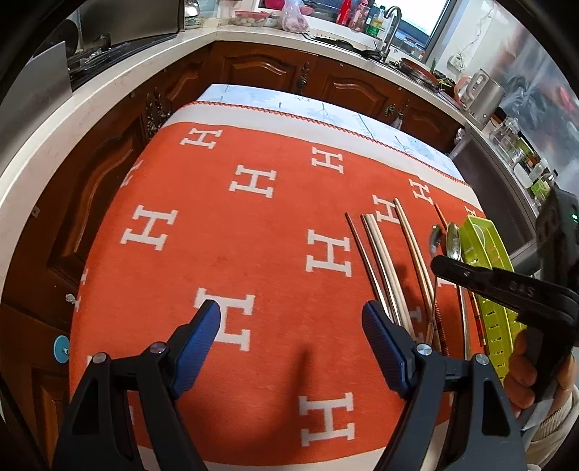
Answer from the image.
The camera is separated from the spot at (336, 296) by 0.189 metres.
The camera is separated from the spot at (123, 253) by 0.158 metres.
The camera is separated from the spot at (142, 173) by 0.205 metres.
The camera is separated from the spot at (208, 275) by 0.171 metres.
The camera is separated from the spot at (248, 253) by 0.190 metres.
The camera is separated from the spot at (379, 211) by 0.261 metres.
